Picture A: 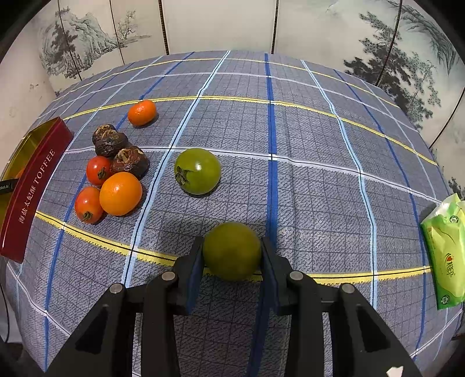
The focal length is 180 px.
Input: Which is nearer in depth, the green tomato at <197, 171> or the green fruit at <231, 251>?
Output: green fruit
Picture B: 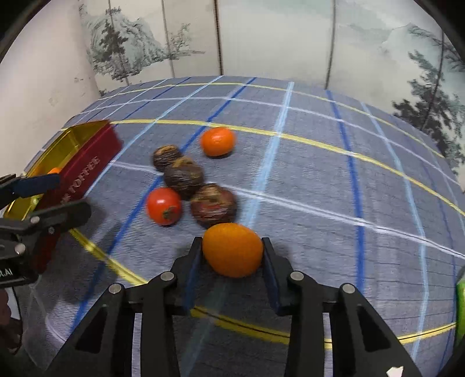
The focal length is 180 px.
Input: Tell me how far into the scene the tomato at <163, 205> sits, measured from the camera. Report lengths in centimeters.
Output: 12.9
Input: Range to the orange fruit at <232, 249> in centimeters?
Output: 9.4
